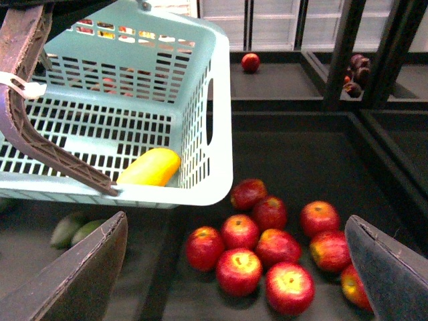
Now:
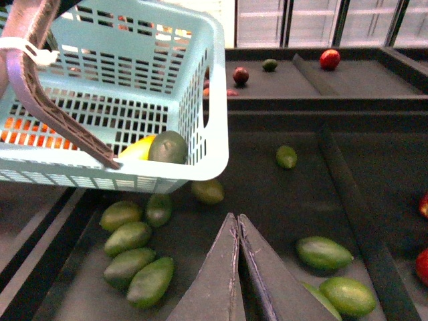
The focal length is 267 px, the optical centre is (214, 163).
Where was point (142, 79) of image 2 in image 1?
[145, 89]
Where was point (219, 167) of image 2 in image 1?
[223, 191]
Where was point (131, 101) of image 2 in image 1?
[133, 112]
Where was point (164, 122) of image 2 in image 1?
[167, 132]
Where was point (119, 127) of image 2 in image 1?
[121, 139]
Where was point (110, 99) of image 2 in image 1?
[111, 109]
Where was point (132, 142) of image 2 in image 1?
[134, 154]
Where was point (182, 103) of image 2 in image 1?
[185, 113]
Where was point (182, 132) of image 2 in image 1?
[185, 145]
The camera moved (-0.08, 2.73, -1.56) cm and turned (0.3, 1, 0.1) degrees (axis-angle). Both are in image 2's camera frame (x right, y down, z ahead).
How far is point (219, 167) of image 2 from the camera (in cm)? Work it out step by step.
Same point in image 1: (223, 191)
Lens distortion: small
With the camera's turn undone = (223, 191) rotated by (-0.3, -1, -0.1) degrees = (218, 192)
Disparity in y = 192 - 167 = 25 px
Pixels from centre = 192 - 163 = 29 px
Depth = (focal length * move down - pixels from centre * move ahead) / disparity = (267 * 2.73 - 29 * (-1.56)) / 25 = (728.91 - (-45.24)) / 25 = 774.15 / 25 = 31.0 cm
